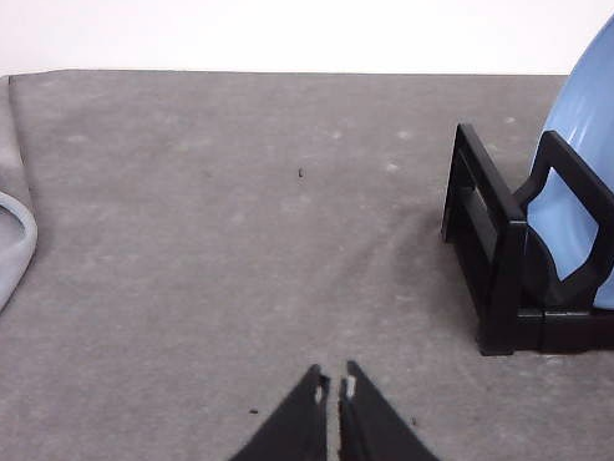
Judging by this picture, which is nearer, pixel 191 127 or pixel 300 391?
pixel 300 391

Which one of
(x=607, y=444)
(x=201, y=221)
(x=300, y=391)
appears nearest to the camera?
(x=300, y=391)

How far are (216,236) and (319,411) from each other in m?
0.30

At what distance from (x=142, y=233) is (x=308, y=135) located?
207 millimetres

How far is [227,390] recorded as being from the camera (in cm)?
27.0

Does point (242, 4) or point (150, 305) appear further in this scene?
point (242, 4)

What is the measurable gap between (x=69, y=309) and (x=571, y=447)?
0.27 metres

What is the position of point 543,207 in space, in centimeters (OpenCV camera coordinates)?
(15.3, -1.5, 35.9)

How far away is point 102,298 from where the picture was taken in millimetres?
333

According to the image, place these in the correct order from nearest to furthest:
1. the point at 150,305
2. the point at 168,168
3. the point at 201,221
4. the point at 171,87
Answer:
the point at 150,305
the point at 201,221
the point at 168,168
the point at 171,87

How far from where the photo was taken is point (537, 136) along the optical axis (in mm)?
528

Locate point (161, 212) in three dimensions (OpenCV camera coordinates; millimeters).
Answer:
(-106, -13, 417)

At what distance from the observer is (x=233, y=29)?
0.69m

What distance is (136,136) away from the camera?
0.54m

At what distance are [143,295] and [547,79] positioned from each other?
55.5cm

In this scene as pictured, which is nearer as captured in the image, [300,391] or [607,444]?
[300,391]

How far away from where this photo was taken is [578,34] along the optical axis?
0.67 metres

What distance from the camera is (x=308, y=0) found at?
2.187 feet

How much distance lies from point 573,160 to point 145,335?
0.25 meters

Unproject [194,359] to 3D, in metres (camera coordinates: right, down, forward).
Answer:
(-0.057, 0.066, 0.289)

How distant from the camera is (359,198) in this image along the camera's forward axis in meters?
0.43

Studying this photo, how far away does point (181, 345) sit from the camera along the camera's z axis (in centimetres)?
29.8

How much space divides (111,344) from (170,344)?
0.099 ft
